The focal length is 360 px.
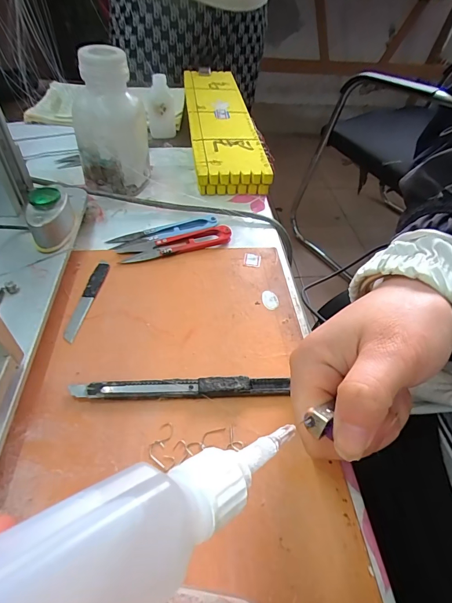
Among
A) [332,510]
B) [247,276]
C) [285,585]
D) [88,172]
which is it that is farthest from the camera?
[88,172]

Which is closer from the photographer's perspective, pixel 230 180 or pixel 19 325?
pixel 19 325

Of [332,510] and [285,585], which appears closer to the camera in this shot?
[285,585]

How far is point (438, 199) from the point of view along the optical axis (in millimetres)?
231

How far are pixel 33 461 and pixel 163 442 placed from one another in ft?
0.226

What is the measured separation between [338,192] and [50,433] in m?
1.704

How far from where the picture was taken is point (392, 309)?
177 millimetres

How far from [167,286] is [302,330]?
11.0cm

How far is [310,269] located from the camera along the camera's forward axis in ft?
4.308

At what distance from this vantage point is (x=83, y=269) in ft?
0.955

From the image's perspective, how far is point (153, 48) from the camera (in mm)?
639

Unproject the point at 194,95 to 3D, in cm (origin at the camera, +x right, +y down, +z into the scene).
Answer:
(-4.4, -28.6, 49.8)

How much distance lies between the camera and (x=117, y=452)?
19.8cm

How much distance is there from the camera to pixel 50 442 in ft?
0.654

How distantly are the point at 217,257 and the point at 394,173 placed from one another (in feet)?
3.108

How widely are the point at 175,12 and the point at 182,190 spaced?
43.9cm

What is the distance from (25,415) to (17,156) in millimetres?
224

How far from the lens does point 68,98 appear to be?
1.689ft

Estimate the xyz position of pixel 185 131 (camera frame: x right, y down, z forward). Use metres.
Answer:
(-0.054, -0.225, 0.473)

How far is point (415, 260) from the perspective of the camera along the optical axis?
20.0 centimetres

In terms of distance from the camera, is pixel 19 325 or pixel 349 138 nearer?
pixel 19 325

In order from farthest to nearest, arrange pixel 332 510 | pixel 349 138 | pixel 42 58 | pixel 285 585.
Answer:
pixel 349 138, pixel 42 58, pixel 332 510, pixel 285 585

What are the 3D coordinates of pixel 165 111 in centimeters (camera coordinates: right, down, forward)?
(-7.5, -23.4, 43.9)
